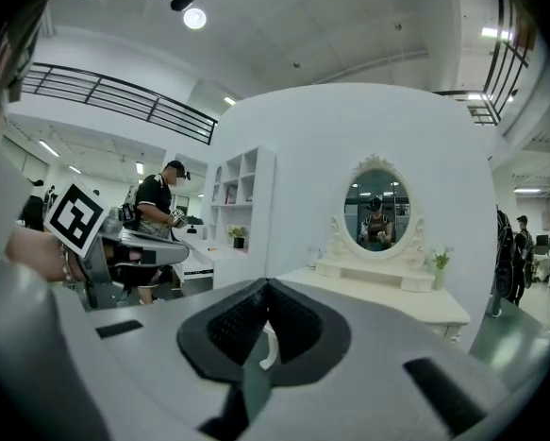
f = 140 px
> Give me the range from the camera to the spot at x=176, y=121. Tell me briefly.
Roughly 7.9ft from the viewpoint.
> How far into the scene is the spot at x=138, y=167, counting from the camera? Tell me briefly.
Around 9.8ft.
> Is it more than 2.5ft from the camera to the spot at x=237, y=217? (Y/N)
Y.
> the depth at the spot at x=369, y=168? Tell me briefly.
Roughly 2.9ft from the viewpoint.
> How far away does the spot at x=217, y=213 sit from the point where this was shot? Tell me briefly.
It's about 6.1ft away.
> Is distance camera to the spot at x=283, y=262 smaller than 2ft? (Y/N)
N.
